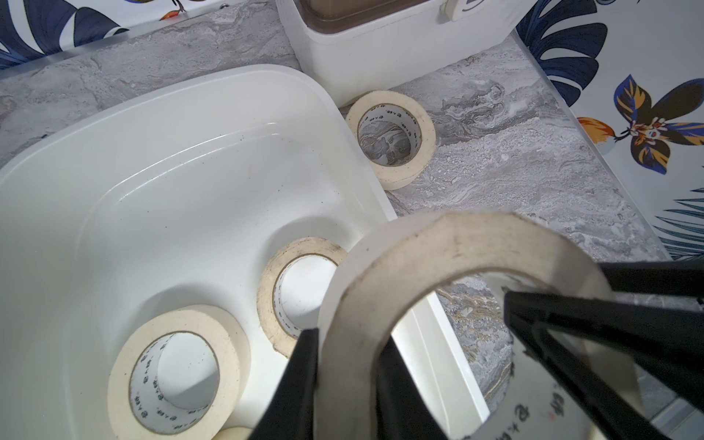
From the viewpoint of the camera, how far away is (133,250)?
284mm

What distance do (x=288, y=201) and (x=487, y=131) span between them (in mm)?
290

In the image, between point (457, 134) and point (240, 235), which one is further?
point (457, 134)

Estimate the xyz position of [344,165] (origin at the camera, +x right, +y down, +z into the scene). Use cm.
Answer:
(-0.3, -4.2, 27.1)

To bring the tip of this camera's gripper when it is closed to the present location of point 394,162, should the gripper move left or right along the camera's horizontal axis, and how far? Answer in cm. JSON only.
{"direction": "right", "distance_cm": 6.3}

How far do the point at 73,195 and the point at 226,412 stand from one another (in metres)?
0.257

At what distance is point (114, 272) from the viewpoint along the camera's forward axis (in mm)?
277

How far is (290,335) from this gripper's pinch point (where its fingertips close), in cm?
17.6

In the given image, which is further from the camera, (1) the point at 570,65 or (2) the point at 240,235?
(1) the point at 570,65

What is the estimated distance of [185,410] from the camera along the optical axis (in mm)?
253

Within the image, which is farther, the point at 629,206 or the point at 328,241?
the point at 629,206

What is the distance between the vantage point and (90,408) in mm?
224

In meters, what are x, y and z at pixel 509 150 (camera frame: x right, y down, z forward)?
(0.227, -0.073, 0.343)

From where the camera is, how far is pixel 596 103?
38.9 cm

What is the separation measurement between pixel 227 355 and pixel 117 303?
0.474ft

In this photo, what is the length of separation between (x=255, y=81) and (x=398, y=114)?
17.3 cm

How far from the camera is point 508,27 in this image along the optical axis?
1.115 ft

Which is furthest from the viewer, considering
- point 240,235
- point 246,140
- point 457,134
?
point 457,134

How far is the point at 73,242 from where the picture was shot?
0.262m

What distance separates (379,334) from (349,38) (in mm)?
238

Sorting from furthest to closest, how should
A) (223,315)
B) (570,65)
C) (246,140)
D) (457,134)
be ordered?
(570,65) > (457,134) > (246,140) > (223,315)

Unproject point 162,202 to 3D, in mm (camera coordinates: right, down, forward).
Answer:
(-221, -4, 297)

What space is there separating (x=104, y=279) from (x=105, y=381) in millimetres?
96

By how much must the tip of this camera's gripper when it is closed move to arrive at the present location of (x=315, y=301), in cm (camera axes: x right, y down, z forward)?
(-3.7, 5.2, 19.0)

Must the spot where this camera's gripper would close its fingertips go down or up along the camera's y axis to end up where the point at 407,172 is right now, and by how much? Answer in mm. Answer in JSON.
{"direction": "up", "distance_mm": 88}

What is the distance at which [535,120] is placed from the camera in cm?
35.8

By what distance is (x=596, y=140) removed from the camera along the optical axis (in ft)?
1.338
